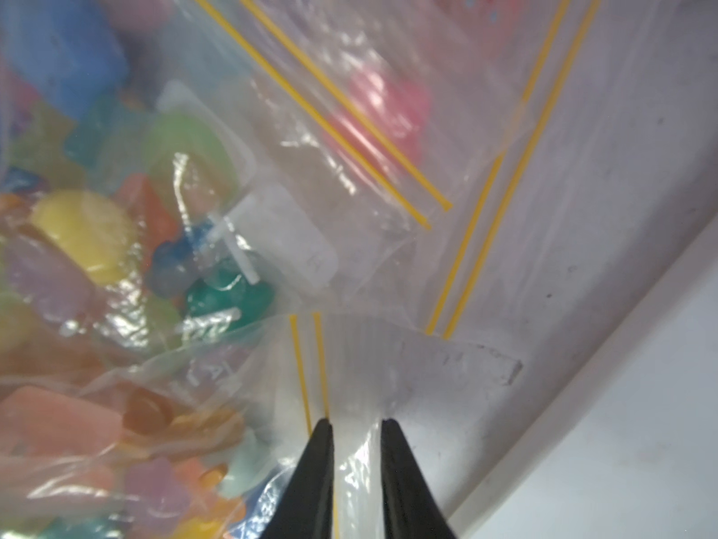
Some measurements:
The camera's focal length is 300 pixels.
| the purple scoop at column 43, row 276 gripper-relative location | Left 2.8 in, up 2.2 in and back 0.1 in |
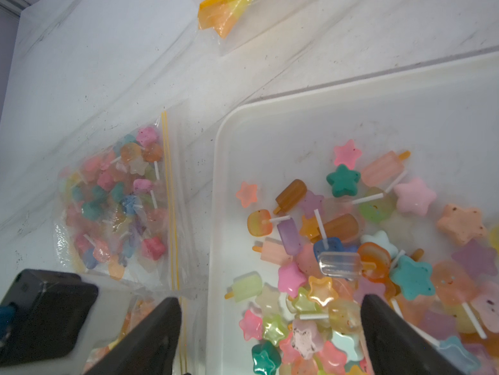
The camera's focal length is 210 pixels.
| the white plastic tray at column 484, row 115 gripper-relative location | Right 5.6 in, up 2.5 in and forward 3.3 in |
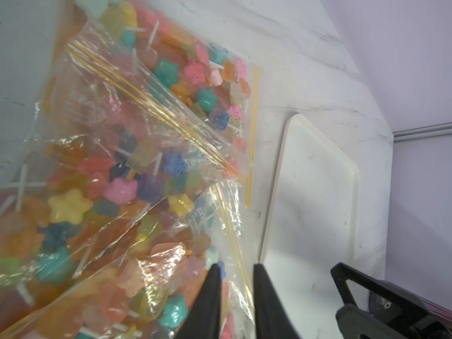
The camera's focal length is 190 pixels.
| the yellow zip strip at column 160, row 107 gripper-relative location | Left 2.7 in, up 2.2 in and forward 4.2 in |
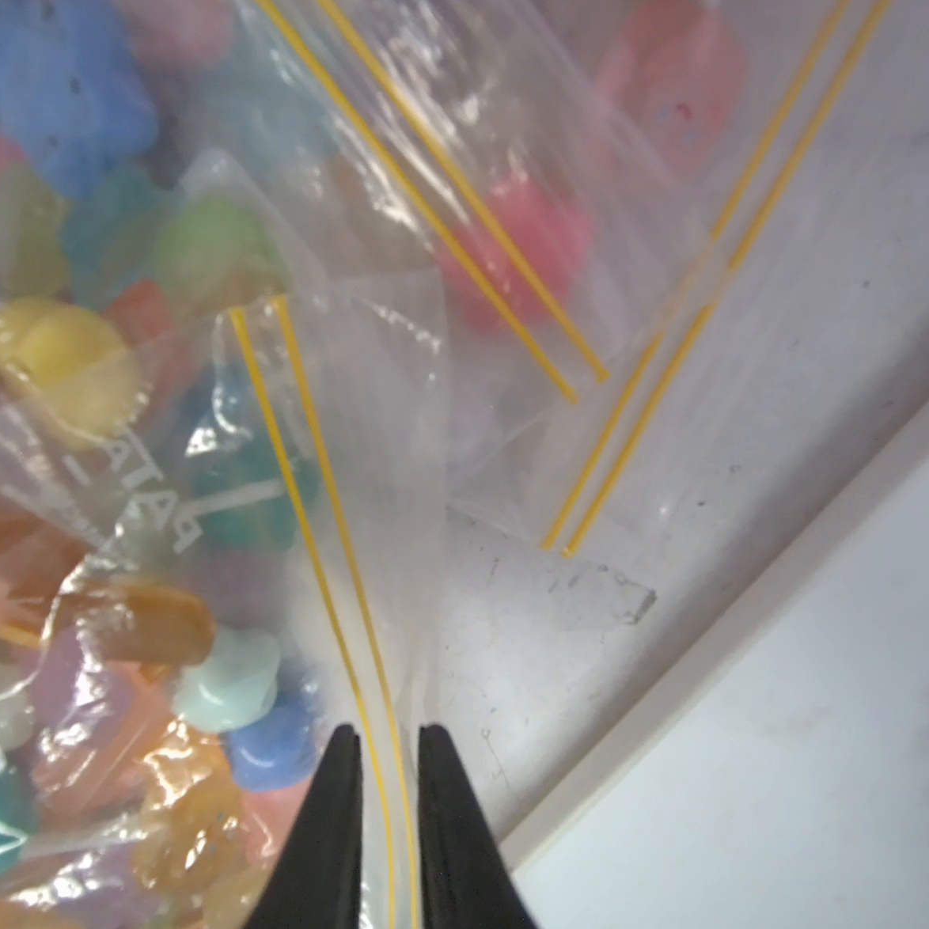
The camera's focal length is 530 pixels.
| the ziploc bag at column 11, row 667 gripper-relative location | Left 2.5 in, up 0.8 in and back 0.0 in |
